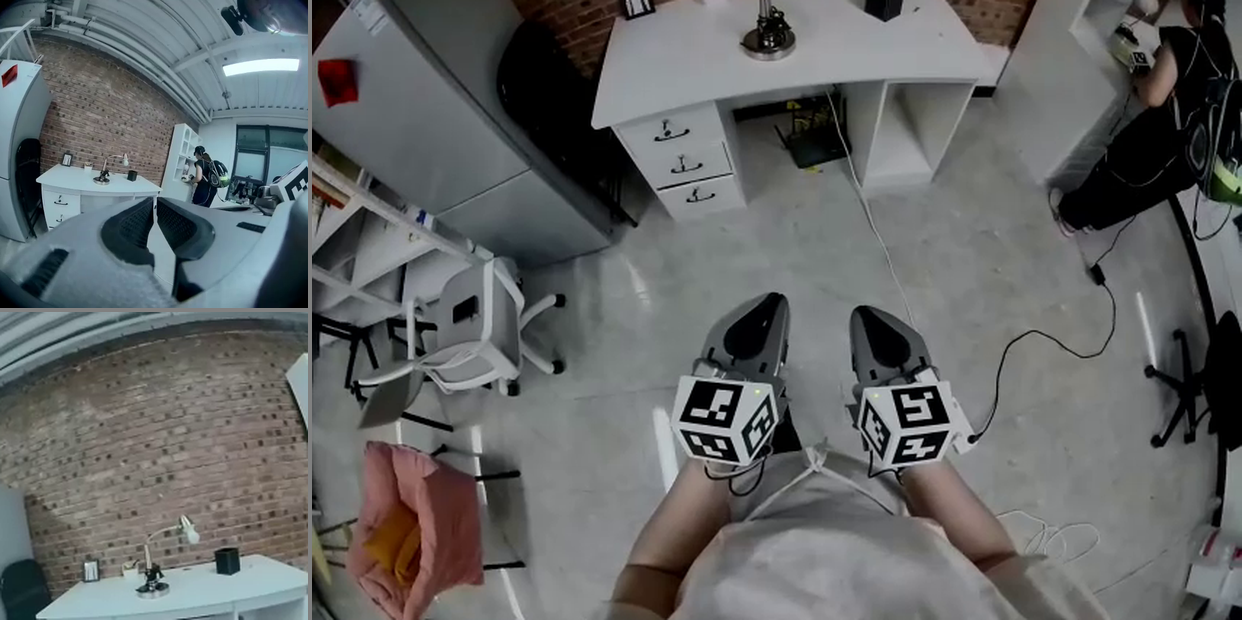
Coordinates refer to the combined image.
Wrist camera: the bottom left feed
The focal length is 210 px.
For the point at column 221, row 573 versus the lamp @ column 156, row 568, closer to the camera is the lamp @ column 156, row 568.
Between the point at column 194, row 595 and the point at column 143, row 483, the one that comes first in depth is the point at column 194, row 595.
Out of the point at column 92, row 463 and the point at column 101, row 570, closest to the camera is the point at column 101, row 570.
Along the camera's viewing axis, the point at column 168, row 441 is 1.48 metres out.
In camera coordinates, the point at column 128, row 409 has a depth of 1.54 metres.
